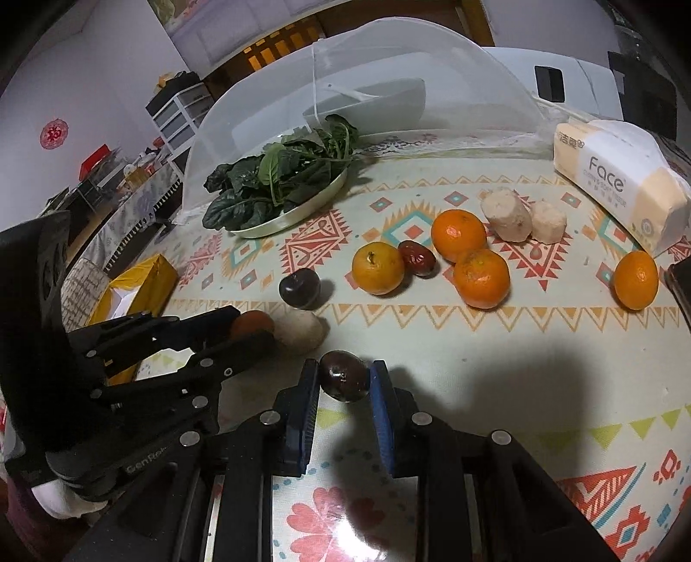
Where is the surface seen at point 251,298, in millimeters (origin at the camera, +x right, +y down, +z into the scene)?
(-79, 0, 224)

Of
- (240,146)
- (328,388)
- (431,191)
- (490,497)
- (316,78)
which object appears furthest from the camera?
(240,146)

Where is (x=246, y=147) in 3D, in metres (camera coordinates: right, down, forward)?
(-0.185, -0.295, 0.433)

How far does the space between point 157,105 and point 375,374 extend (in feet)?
5.822

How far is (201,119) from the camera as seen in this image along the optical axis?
1.079 meters

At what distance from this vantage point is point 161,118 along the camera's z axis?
3.319 ft

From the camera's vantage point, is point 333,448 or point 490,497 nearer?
point 490,497

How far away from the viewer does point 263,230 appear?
0.266 metres

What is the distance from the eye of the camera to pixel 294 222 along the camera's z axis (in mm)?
266

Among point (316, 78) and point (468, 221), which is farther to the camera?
point (316, 78)

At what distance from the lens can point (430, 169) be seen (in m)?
0.251

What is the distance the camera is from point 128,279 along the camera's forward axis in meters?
0.350

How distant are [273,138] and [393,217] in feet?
1.203

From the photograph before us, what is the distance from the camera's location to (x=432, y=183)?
0.234 meters

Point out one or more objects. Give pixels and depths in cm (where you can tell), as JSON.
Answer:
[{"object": "tissue pack", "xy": [618, 181]}, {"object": "dark plum", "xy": [344, 376], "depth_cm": 11.8}, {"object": "red date", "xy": [417, 258], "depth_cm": 15.9}, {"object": "lone tangerine", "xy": [636, 280]}]

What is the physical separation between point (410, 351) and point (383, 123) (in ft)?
0.879

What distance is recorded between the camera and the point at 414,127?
0.864 feet

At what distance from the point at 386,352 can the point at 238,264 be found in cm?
19.5
